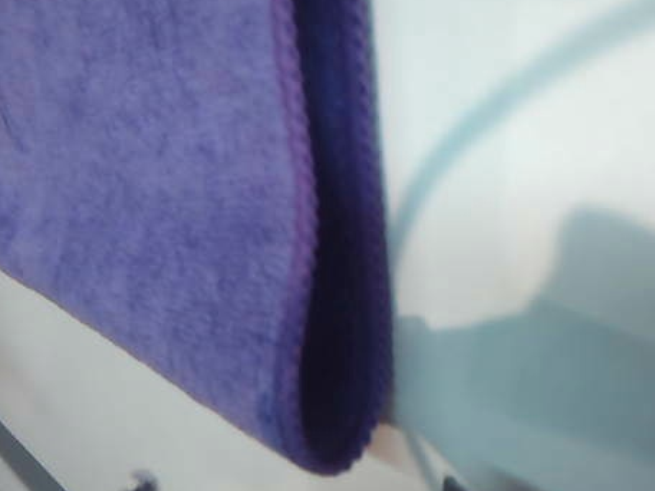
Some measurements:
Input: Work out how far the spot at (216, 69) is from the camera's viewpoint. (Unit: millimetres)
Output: 124 mm
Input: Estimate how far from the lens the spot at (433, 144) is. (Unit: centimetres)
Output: 9.9 cm
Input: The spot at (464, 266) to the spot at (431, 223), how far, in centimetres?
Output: 0.9 cm
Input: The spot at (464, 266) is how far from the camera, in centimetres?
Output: 10.2 cm
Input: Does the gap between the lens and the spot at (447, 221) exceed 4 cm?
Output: Yep
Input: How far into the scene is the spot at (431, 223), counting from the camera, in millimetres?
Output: 104 mm
